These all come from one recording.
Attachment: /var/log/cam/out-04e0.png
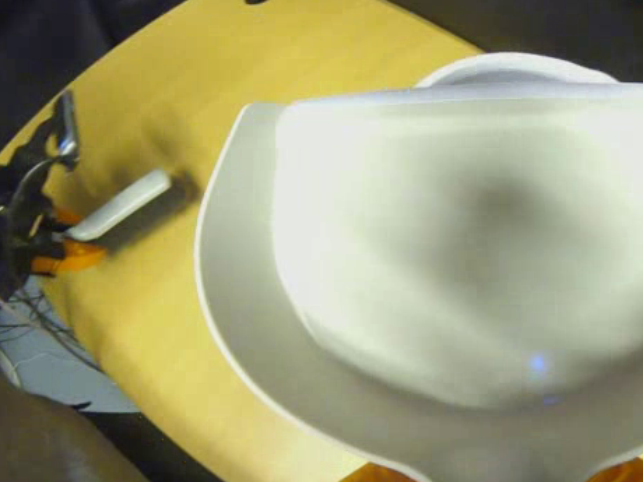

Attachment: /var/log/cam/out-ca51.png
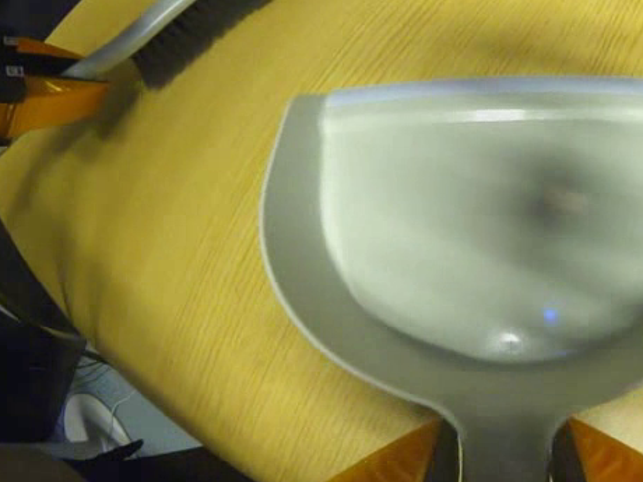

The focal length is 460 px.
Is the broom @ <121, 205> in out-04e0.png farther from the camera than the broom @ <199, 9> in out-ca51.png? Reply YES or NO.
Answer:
YES
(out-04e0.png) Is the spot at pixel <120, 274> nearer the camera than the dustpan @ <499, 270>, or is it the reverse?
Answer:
the dustpan @ <499, 270>
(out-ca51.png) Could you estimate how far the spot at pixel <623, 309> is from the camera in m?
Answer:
0.137 metres
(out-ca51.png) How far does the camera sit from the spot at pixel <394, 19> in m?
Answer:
0.241 metres
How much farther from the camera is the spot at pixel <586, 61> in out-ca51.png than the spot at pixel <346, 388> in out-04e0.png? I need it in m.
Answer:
0.031 metres
